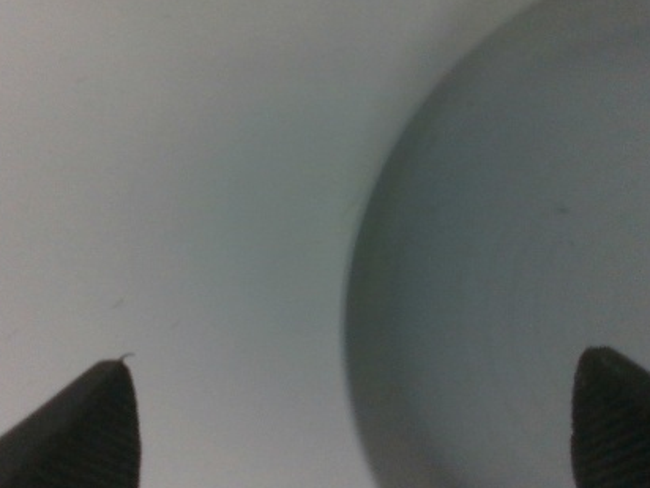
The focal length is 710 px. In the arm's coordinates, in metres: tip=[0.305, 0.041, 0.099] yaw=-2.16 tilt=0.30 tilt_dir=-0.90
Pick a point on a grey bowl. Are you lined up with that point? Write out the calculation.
Grey bowl: at (614, 210)
Spot straight below the gripper: (320, 318)
Error right in the image ≈ 0.080 m
Error up in the image ≈ 0.027 m
Image right, in the arm's axes = (cos(yaw), sin(yaw)) = (cos(-2.16), sin(-2.16)) = (-0.556, -0.831)
Image up, in the arm's axes = (-sin(yaw), cos(yaw)) = (0.831, -0.556)
Move = error right · image right + error up · image up = 0.080 · (-0.556, -0.831) + 0.027 · (0.831, -0.556) = (-0.022, -0.081) m
Goal = tip + move = (0.305, 0.041) + (-0.022, -0.081) = (0.283, -0.040) m
Length of the move = √((-0.022)² + (-0.081)²) = 0.084 m
Lined up (within 0.02 m)? 0.084 ≥ 0.02, so no
